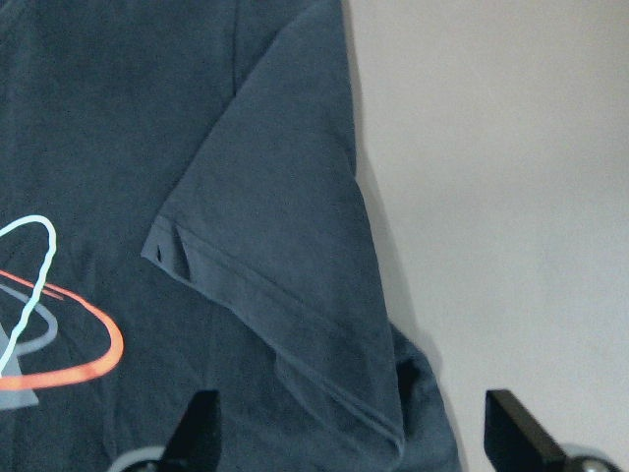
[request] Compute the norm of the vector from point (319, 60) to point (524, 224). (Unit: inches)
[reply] It's about 5.7 in.
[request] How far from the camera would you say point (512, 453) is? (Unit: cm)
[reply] I'd say 11.7 cm.
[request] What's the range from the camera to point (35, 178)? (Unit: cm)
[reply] About 26.7 cm from the camera.
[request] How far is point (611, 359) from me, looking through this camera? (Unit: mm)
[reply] Roughly 237 mm from the viewpoint.
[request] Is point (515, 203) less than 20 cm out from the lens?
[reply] no
